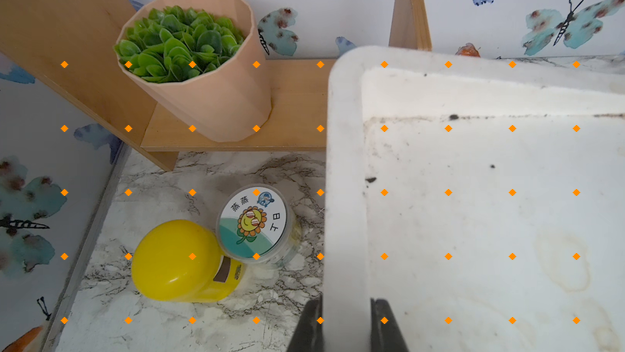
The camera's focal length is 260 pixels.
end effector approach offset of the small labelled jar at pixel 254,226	16.1 cm
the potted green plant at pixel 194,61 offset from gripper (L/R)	13.7 cm to the left
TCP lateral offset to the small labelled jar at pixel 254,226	9.5 cm to the left
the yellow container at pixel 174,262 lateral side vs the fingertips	Left
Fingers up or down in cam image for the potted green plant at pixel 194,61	Up
